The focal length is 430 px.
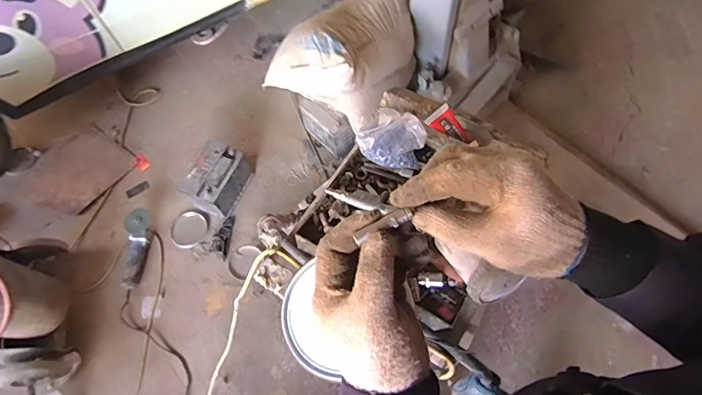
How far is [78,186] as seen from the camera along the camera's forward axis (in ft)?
6.527

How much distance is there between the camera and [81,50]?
168.9cm

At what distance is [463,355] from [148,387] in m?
1.275

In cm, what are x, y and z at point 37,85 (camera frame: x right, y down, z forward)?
(-122.8, -43.9, 170.4)

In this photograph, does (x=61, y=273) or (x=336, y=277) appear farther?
(x=61, y=273)

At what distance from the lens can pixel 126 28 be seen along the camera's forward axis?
5.595 ft

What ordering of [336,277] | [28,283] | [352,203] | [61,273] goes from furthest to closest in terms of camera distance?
[61,273] > [28,283] > [352,203] > [336,277]

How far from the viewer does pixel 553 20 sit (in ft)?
6.410

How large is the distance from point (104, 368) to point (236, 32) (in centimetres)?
157.8

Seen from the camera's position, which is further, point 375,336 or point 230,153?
point 230,153

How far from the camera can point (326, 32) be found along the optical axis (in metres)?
1.416

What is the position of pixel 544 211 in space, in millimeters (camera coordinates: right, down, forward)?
(140, 10, 314)

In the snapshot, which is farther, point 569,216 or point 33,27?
point 33,27

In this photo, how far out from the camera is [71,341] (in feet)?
4.988

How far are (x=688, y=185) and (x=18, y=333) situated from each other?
8.163 ft

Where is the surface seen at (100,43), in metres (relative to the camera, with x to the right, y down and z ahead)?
(-0.977, -0.600, 1.693)

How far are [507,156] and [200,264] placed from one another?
154.6 centimetres

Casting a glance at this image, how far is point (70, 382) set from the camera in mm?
1489

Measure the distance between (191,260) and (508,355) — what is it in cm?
121.5

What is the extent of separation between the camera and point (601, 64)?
1909mm

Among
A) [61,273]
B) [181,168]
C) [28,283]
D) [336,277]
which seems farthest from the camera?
[181,168]

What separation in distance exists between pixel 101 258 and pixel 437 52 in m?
1.550

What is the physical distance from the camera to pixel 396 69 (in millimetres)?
1535
